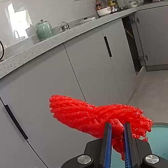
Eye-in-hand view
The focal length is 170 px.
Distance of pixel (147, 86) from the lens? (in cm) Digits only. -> 161.9
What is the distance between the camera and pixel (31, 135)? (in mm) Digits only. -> 603
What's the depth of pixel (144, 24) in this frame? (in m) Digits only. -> 1.674
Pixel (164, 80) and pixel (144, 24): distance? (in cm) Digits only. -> 66.0
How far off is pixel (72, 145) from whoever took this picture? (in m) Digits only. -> 0.780
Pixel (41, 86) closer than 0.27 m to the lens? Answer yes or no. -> no
